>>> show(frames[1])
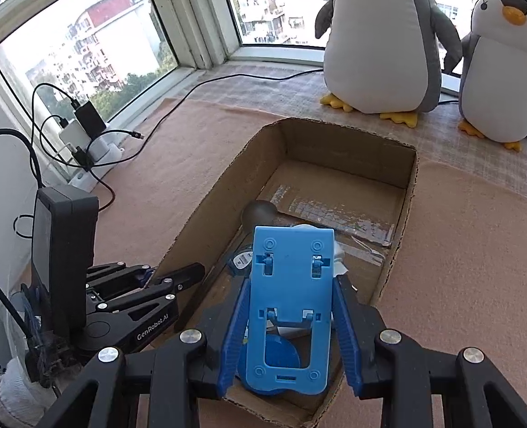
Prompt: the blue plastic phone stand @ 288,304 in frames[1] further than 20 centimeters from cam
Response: no

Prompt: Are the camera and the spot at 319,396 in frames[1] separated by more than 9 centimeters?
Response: yes

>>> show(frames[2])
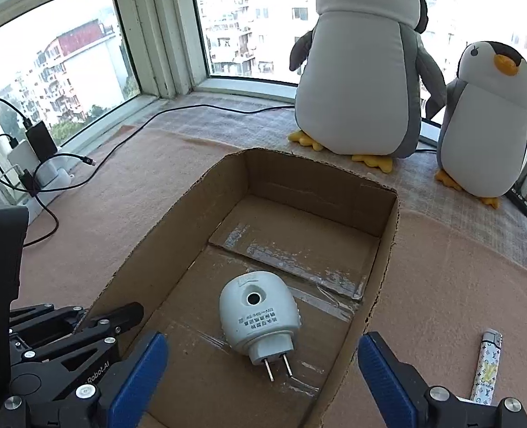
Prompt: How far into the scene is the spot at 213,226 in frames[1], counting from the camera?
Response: Estimated at 27.3 centimeters.

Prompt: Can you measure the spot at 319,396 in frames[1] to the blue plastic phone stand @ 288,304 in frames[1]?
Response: About 13.1 centimeters, straight-line.

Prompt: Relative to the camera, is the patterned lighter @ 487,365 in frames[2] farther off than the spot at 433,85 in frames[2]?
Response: no

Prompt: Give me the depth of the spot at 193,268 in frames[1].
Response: It's roughly 24.6 centimeters from the lens.

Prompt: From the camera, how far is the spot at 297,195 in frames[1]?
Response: Looks like 30.6 centimeters.

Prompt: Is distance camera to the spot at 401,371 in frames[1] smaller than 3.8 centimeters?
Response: no

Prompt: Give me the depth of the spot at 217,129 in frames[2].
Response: Its depth is about 45.2 centimeters.

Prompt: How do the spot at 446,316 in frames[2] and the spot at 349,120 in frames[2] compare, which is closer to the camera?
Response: The closer one is the spot at 446,316 in frames[2].

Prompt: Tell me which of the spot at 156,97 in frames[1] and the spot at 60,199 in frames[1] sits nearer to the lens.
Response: The spot at 60,199 in frames[1], I think.

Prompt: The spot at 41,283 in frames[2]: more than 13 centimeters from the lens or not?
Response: yes

